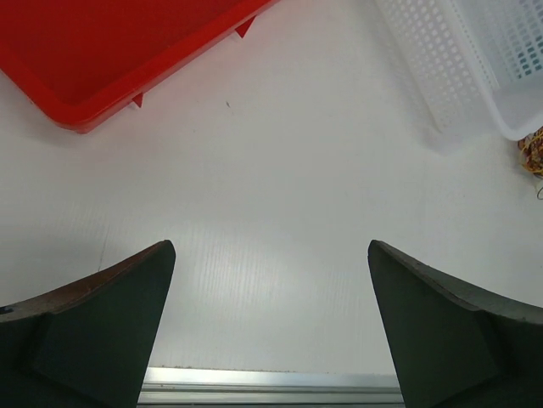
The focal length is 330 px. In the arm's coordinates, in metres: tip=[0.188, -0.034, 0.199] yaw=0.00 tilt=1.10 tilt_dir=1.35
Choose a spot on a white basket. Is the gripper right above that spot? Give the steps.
White basket: pixel (461, 72)
Where the gripper would land: (180, 259)
Gap right in the picture ≈ 0.322 m
Gap up in the picture ≈ 0.231 m
Picture right, in the arm's axes = (cos(yaw), sin(yaw)) = (cos(0.00), sin(0.00)) = (1.000, 0.000)
Picture up, in the arm's axes = (-sin(yaw), cos(yaw)) = (0.000, 1.000)
Move = gap right × picture right + gap up × picture up = 0.322 × (1.000, 0.000) + 0.231 × (0.000, 1.000) = (0.322, 0.231) m
New position = tip + move = (0.188, -0.034) + (0.322, 0.231) = (0.510, 0.197) m
Distance to move = √(0.322² + 0.231²) = 0.396 m
Lined up (within 0.02 m)? 0.396 ≥ 0.02, so no
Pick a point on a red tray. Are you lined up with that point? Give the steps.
Red tray: pixel (86, 57)
Where the gripper would land: (180, 259)
Gap right in the picture ≈ -0.094 m
Gap up in the picture ≈ 0.186 m
Picture right, in the arm's axes = (cos(yaw), sin(yaw)) = (cos(0.00), sin(0.00)) = (1.000, 0.000)
Picture up, in the arm's axes = (-sin(yaw), cos(yaw)) = (0.000, 1.000)
Move = gap right × picture right + gap up × picture up = -0.094 × (1.000, 0.000) + 0.186 × (0.000, 1.000) = (-0.094, 0.186) m
New position = tip + move = (0.188, -0.034) + (-0.094, 0.186) = (0.094, 0.152) m
Distance to move = √((-0.094)² + 0.186²) = 0.208 m
Lined up (within 0.02 m)? 0.208 ≥ 0.02, so no
